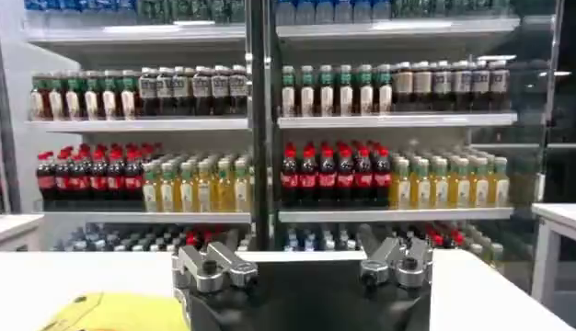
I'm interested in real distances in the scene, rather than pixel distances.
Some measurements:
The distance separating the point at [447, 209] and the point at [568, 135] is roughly 54.5 in.
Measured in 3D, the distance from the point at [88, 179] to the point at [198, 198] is 17.6 in.
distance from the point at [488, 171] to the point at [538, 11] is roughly 22.7 in
